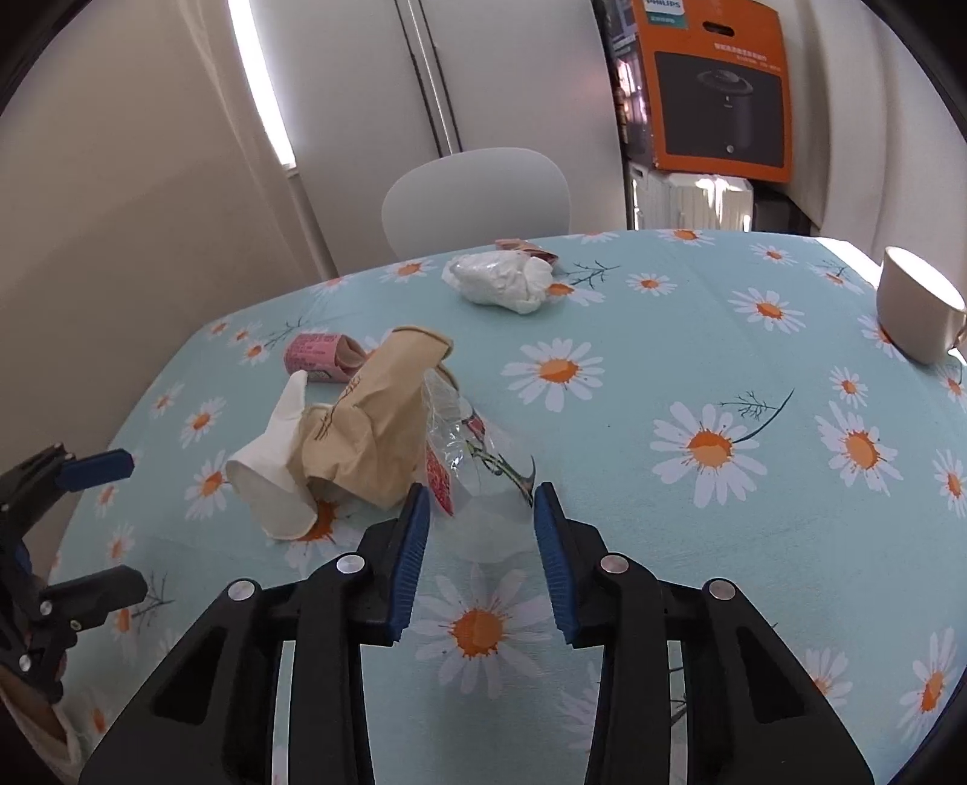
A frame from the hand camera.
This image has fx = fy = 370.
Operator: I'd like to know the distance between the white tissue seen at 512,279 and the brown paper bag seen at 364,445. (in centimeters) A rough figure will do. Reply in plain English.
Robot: Taking depth into account, the white tissue seen at 512,279 and the brown paper bag seen at 364,445 are 16 cm apart.
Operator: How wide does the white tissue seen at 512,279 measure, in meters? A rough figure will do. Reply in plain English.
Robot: The breadth of the white tissue seen at 512,279 is about 0.04 m.
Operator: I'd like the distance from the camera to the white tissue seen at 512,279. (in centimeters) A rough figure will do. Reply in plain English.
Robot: The depth of the white tissue seen at 512,279 is 25 cm.
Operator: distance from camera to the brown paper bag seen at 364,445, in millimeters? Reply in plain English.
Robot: Along the camera's viewing axis, the brown paper bag seen at 364,445 is 146 mm out.
